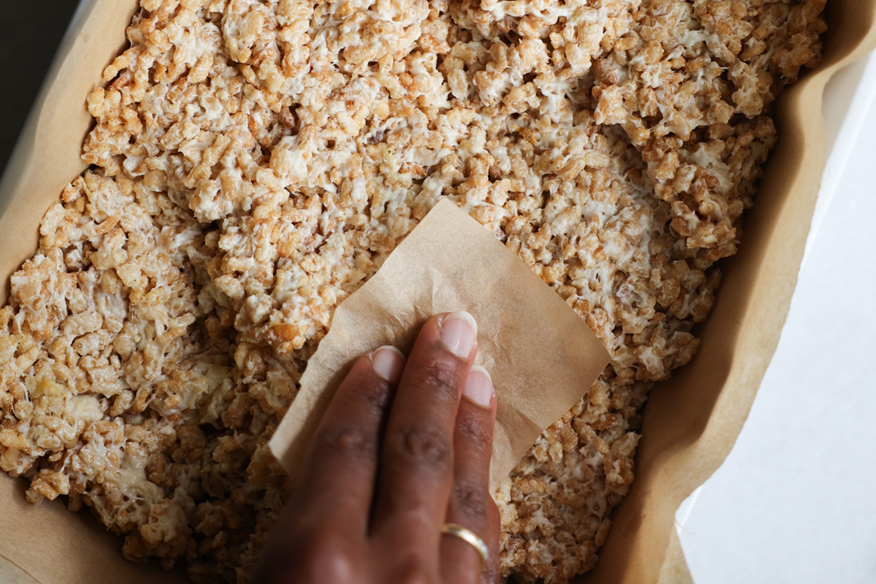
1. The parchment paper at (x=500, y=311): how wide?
The parchment paper at (x=500, y=311): about 0.092 metres.
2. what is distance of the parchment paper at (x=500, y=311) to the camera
That's 0.434 metres.
